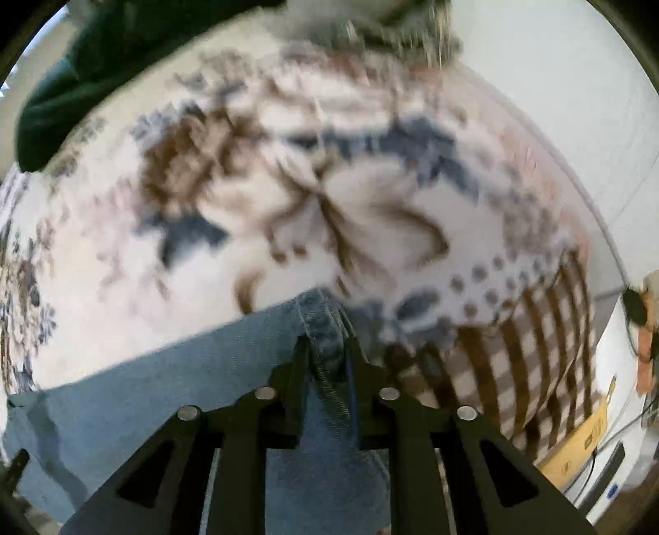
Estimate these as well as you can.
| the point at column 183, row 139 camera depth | 25.0 centimeters. |
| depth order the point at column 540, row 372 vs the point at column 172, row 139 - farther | The point at column 172, row 139. |
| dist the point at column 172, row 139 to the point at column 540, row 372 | 45.7 centimeters. |
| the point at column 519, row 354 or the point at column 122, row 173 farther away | The point at column 122, row 173. |
